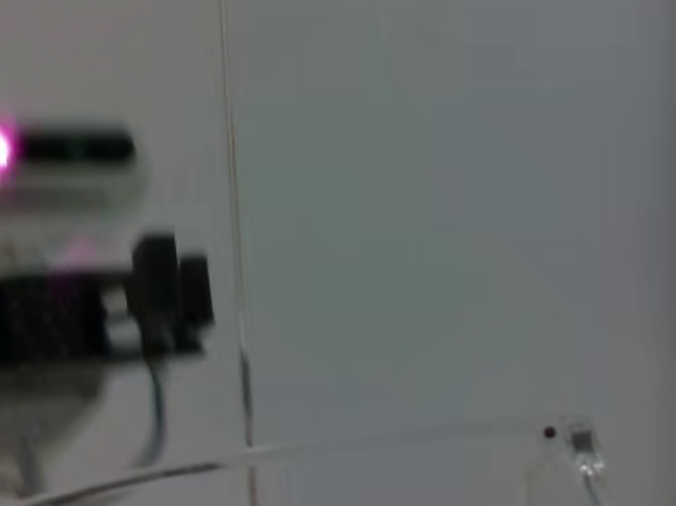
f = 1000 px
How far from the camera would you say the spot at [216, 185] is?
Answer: 27.9 in
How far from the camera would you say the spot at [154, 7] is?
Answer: 27.1 in
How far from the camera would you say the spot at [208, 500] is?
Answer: 29.0 in
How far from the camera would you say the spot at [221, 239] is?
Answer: 28.1 in
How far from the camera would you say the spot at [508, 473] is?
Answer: 30.1 in
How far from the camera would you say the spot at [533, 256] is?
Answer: 29.3 in
